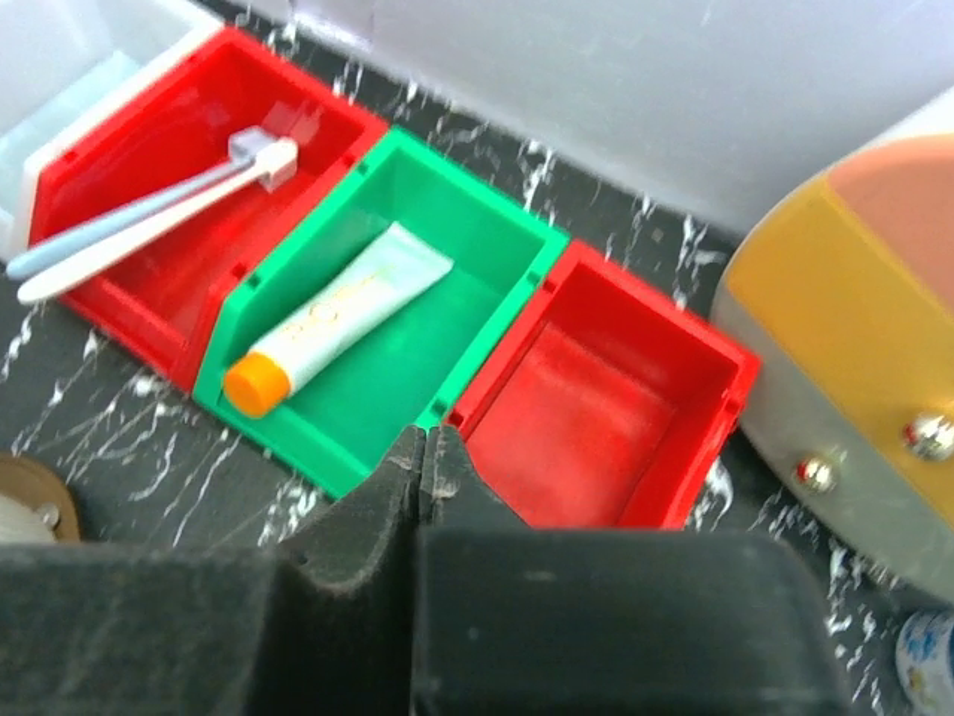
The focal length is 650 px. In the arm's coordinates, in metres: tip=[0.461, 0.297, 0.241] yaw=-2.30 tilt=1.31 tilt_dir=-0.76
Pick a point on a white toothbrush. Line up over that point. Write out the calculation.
White toothbrush: pixel (272, 167)
Going straight down, the gripper lands at: (401, 568)
Gap right in the image: about -0.090 m
Gap up in the image: about 0.240 m
Image right, in the arm's axes = (cos(yaw), sin(yaw)) = (cos(-2.30), sin(-2.30)) = (-0.666, -0.746)
Image up, in the arm's axes = (-sin(yaw), cos(yaw)) = (0.746, -0.666)
Move = gap right * image right + gap up * image up = -0.090 * (-0.666, -0.746) + 0.240 * (0.746, -0.666) = (0.239, -0.093) m
Target = tip + move = (0.461, 0.297) + (0.239, -0.093) = (0.700, 0.204) m
Distance to move = sqrt(0.239^2 + (-0.093)^2) = 0.256 m
Lined up to begin with (within 0.02 m)? 0.256 >= 0.02, so no
